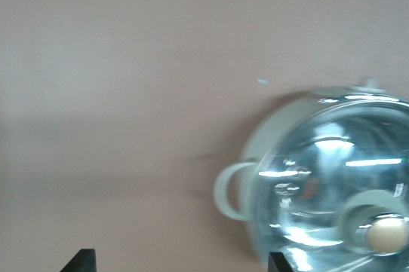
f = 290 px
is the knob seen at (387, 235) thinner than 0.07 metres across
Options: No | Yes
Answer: Yes
